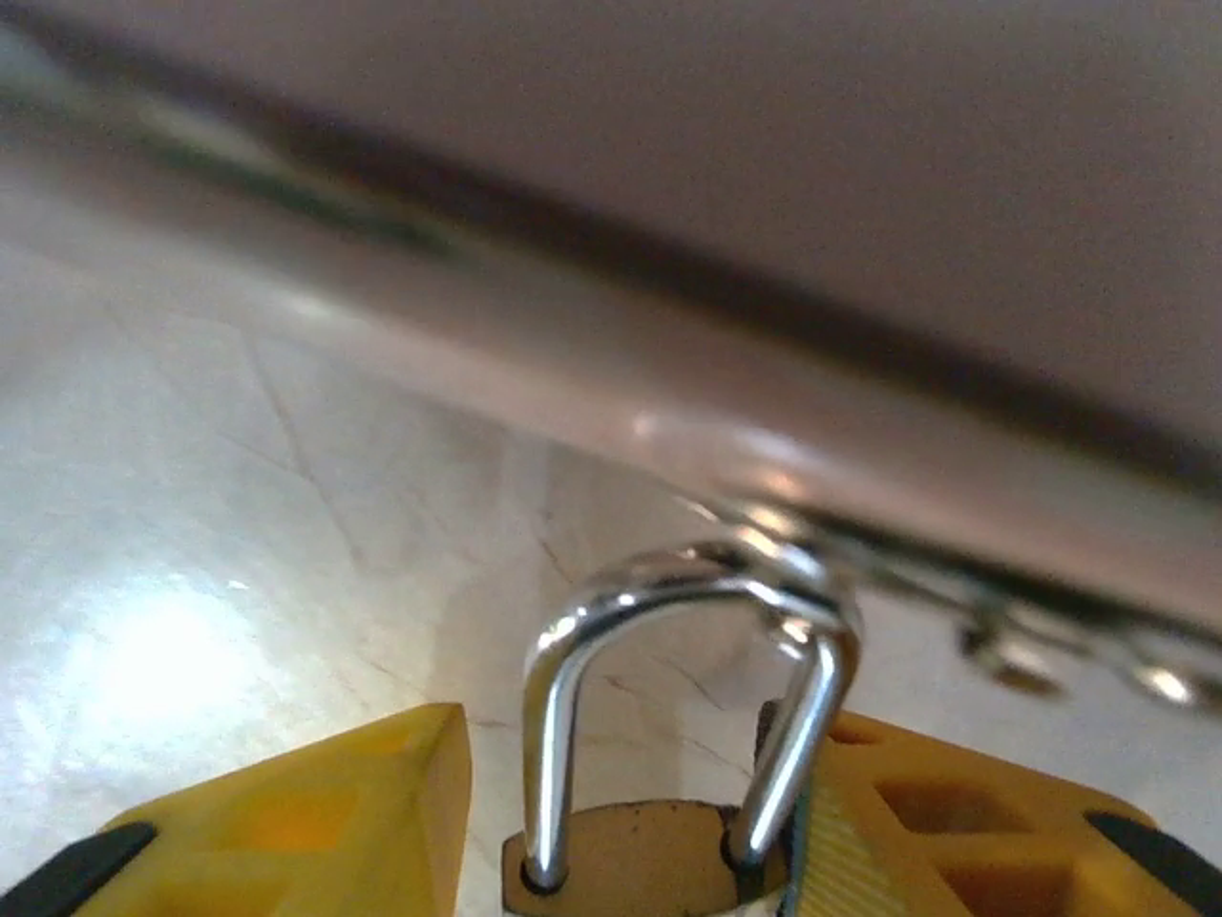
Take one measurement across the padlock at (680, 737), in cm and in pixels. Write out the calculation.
Physical span ~ 2.8 cm
Endpoints: (524, 716), (812, 755)
Apparent span = sqrt((812 - 524)**2 + (755 - 716)**2) = 291 px
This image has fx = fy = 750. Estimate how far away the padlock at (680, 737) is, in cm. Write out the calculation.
Distance = focal length * physical span / apparent span = 750 * 2.8 / 291 = 7.2 cm
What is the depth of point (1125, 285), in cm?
10.2
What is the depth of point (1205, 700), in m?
0.107
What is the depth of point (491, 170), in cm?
10.1
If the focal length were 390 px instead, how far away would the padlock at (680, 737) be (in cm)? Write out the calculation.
Distance = focal length * physical span / apparent span = 390 * 2.8 / 291 = 3.8 cm
